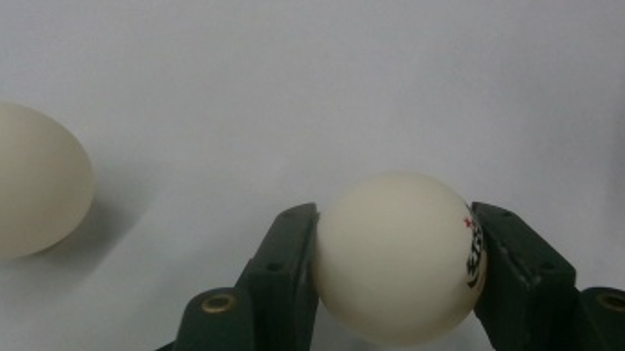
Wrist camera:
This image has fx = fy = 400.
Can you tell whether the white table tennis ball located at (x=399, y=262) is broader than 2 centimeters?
Yes.
